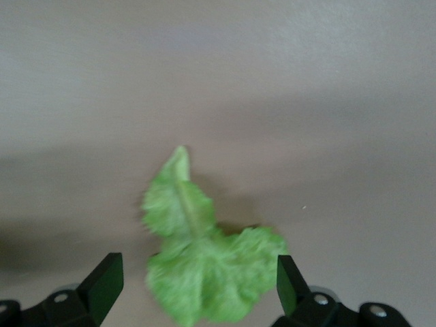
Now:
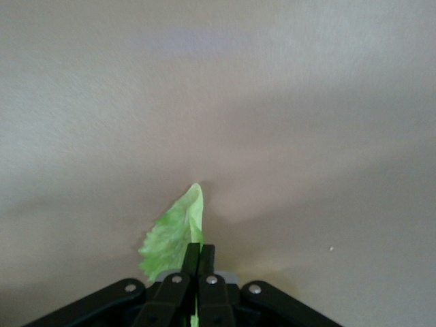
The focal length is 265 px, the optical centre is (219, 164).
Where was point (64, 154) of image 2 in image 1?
[100, 109]
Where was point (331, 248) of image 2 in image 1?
[304, 207]
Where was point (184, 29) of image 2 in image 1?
[214, 18]
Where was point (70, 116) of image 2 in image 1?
[110, 77]
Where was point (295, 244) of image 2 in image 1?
[278, 202]
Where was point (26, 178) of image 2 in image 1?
[63, 127]
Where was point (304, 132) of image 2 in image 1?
[295, 113]
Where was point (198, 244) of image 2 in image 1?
on the gripper
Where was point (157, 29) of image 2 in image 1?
[193, 15]
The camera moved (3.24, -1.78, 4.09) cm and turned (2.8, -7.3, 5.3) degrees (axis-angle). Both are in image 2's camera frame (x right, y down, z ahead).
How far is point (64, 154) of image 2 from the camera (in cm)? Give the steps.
Same point in image 1: (100, 109)
Lens distortion: small
Without the rotation = (100, 109) rotated by (-2.8, 7.3, -5.3) degrees = (136, 134)
Shift in x = 136 - 64 = 72 px
Pixels from centre = 136 - 219 = -83 px
Depth = (focal length * move right - pixels from centre * move ahead) / shift = (265 * 3.24 - (-83) * 4.09) / 72 = (858.6 - (-339.47)) / 72 = 1198.07 / 72 = 16.6 cm
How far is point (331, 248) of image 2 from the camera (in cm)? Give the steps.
Same point in image 1: (304, 207)
Lens distortion: small
Without the rotation = (304, 207) rotated by (-2.8, 7.3, -5.3) degrees = (349, 213)
Shift in y = 213 - 248 = -35 px
Pixels from centre = 213 - 164 = 49 px
Depth = (focal length * move down - pixels from centre * move ahead) / shift = (265 * (-1.78) - 49 * 4.09) / (-35) = (-471.7 - 200.41) / (-35) = -672.11 / (-35) = 19.2 cm
